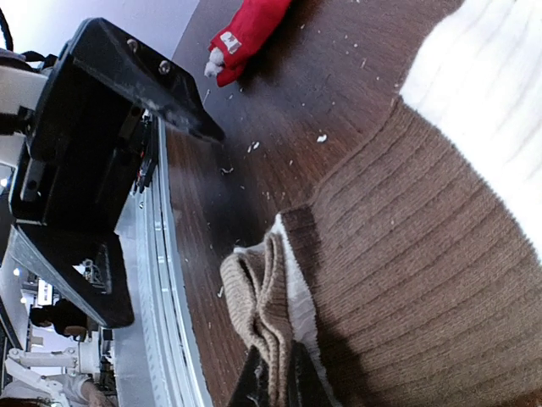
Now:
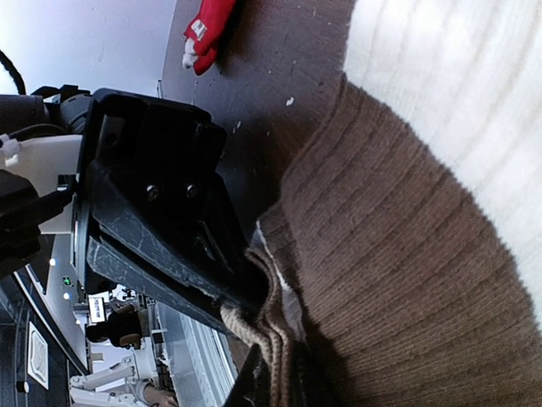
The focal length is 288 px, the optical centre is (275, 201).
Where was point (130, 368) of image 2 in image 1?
[72, 359]
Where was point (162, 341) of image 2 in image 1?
[111, 338]
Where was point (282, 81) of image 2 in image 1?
[316, 117]
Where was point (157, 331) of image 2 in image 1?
[107, 329]
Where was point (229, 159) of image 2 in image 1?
[237, 176]
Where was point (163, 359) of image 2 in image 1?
[109, 357]
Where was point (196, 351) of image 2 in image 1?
[157, 357]
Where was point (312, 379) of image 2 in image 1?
on the gripper
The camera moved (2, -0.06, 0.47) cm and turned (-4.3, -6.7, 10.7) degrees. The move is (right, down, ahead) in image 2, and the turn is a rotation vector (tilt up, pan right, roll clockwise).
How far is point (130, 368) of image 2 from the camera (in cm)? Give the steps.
Same point in image 1: (72, 359)
Lens distortion: too large to triangulate
Estimated depth ≈ 80.7 cm
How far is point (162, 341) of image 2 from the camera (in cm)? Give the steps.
Same point in image 1: (111, 338)
Lens distortion: too large to triangulate
Estimated depth ≈ 64.4 cm
